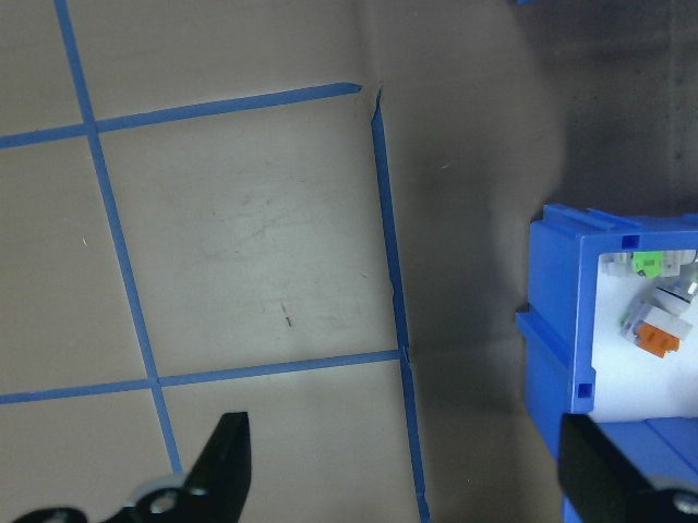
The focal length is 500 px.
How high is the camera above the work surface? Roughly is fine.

43 cm

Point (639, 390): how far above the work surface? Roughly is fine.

2 cm

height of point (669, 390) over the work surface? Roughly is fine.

2 cm

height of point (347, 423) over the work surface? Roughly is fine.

0 cm

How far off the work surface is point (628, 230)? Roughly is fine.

13 cm

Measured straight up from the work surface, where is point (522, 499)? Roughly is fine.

0 cm

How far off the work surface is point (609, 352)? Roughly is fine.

2 cm

